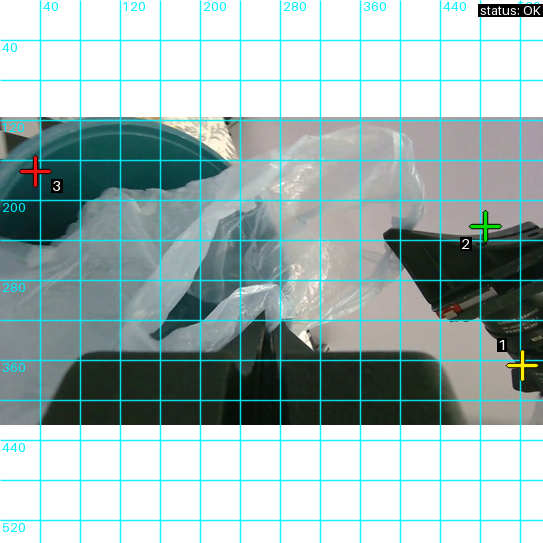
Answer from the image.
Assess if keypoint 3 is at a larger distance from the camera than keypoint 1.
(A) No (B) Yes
(A) No
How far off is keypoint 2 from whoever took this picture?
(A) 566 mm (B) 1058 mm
(A) 566 mm
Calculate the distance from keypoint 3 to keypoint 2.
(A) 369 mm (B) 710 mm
(B) 710 mm
